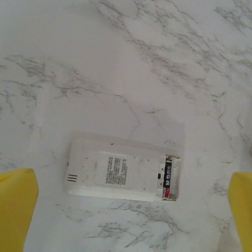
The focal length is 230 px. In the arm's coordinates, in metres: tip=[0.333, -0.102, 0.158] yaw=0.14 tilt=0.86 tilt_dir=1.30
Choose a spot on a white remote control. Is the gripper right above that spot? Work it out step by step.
White remote control: at (120, 173)
Spot straight below the gripper: (74, 175)
Offset right in the image ≈ 0.045 m
Offset up in the image ≈ 0.002 m
Image right, in the arm's axes = (cos(yaw), sin(yaw)) = (cos(0.14), sin(0.14)) = (0.990, 0.140)
Image up, in the arm's axes = (-sin(yaw), cos(yaw)) = (-0.140, 0.990)
Move = offset right · image right + offset up · image up = 0.045 · (0.990, 0.140) + 0.002 · (-0.140, 0.990) = (0.044, 0.008) m
Target = tip + move = (0.333, -0.102) + (0.044, 0.008) = (0.377, -0.094) m
Length of the move = √(0.044² + 0.008²) = 0.045 m
Lined up (within 0.02 m)? 0.045 ≥ 0.02, so no
